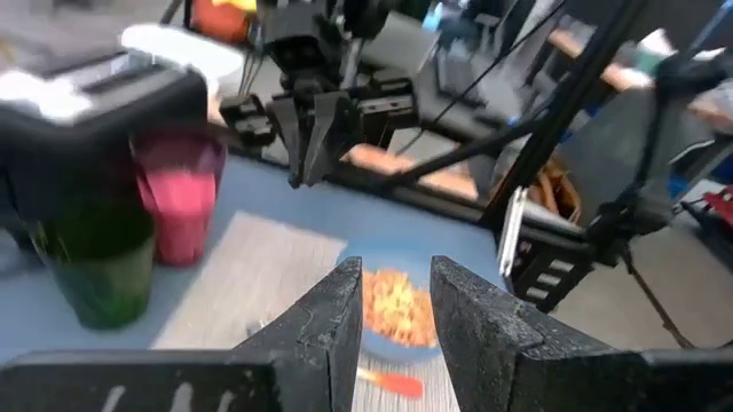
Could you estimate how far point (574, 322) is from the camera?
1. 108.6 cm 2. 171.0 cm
2.
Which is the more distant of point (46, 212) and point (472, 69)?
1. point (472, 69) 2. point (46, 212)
1.
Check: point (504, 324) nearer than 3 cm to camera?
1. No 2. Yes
1.
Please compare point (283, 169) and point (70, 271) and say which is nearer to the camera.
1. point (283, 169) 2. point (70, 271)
2.
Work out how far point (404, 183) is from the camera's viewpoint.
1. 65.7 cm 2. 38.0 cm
1.
